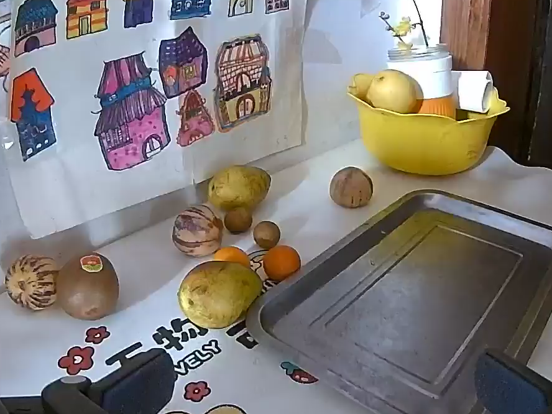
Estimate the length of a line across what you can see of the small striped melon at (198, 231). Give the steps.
Physical span ≈ 4.7 cm
Edge pixels: (173, 231), (222, 231)
Apparent span = 222 − 173 = 49 px
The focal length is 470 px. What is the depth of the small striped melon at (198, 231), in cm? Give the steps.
Depth = focal length × physical span / apparent span = 470 × 4.7 / 49 = 45.1 cm
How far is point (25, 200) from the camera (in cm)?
36.3
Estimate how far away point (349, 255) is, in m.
0.441
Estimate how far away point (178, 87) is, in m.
0.441
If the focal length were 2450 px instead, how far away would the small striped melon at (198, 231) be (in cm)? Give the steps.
Depth = focal length × physical span / apparent span = 2450 × 4.7 / 49 = 235.0 cm
